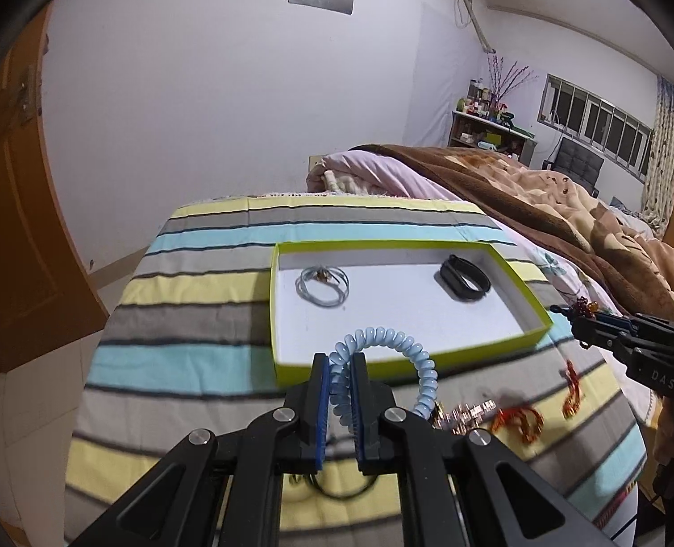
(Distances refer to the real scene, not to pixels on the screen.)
Can you estimate how far pixel (225, 423) is from pixel (218, 186)? Reply in plain English.
I get 1233 millimeters.

depth from camera for pixel (225, 423)
Reply in plain English.
About 165 millimeters from the camera.

which of pixel (294, 154) and pixel (153, 89) does the camera see from farther away
Reply in plain English.
Pixel (294, 154) is further away.

Give me the range from the camera to pixel (149, 138). Reply in plain English.
Pixel (149, 138) sits about 836 millimeters away.

Could you estimate how far pixel (166, 154) is from the camera? Reply in plain English.
Its depth is about 925 millimeters.

What's farther from the viewpoint: pixel (218, 186) or pixel (359, 364)? Reply in plain English.
Farther: pixel (218, 186)

Pixel (153, 89) from pixel (166, 154), distance? Reply in plain English.
Just about 306 millimeters.

